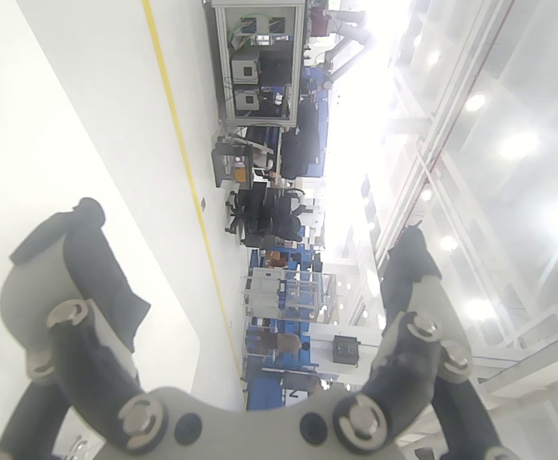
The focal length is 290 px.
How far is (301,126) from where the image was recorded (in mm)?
3508

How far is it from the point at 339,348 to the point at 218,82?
19.171 ft

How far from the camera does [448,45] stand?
4.453 metres

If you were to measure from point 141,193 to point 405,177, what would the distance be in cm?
491.6

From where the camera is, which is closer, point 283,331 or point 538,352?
point 538,352

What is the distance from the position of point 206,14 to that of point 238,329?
4995 millimetres

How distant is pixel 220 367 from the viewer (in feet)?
14.195

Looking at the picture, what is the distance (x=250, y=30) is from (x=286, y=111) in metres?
0.903

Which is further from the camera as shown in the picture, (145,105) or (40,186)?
(145,105)

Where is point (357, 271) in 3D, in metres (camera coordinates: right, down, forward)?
(1.777, 0.954, 6.903)

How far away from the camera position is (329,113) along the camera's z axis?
13.023ft

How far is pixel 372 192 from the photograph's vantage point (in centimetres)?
591.1

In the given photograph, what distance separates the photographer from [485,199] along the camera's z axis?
3.894m

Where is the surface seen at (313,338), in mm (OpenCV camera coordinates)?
(751, 2502, 6862)

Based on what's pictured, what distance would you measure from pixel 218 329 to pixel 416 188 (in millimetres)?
4066

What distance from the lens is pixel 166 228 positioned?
2097mm

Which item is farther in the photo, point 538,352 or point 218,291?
point 218,291

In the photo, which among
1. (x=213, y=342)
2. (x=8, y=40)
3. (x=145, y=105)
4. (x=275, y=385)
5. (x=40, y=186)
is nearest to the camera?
(x=8, y=40)

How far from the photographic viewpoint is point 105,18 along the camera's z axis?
1.279m

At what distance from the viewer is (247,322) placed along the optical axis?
6671 millimetres

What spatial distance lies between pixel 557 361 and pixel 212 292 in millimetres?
3299

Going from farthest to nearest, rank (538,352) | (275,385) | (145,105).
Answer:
(275,385)
(538,352)
(145,105)

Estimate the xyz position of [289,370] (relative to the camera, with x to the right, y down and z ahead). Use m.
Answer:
(0.188, 3.131, 6.615)
